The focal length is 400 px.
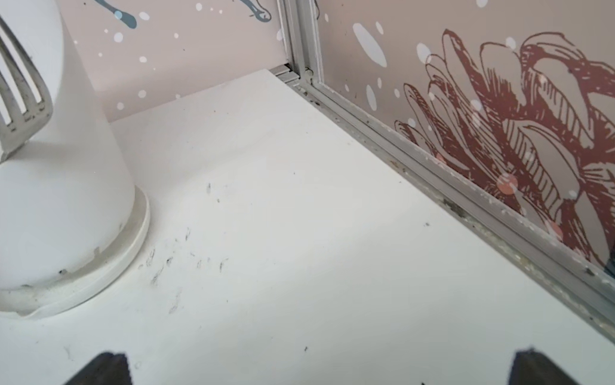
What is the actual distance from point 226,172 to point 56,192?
0.489 ft

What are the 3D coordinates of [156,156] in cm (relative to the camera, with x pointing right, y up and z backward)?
(-14.9, 3.5, -40.0)

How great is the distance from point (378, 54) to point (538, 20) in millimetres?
190

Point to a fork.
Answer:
[3,79]

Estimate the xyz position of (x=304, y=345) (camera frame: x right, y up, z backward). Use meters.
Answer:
(-0.001, -0.077, -0.233)

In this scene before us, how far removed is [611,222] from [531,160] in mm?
66

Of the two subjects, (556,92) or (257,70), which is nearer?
(556,92)

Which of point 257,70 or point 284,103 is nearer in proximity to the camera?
point 284,103

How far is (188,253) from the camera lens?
29.6cm

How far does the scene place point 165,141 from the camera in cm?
42.0

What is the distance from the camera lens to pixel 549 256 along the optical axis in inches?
11.32

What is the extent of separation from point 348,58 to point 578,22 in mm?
280

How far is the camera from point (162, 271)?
287mm

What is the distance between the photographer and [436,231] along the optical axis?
0.281 metres

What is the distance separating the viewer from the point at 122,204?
0.277 meters

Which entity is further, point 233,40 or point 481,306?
point 233,40

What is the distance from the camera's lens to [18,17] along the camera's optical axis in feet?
0.856

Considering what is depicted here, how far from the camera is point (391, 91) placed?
441mm
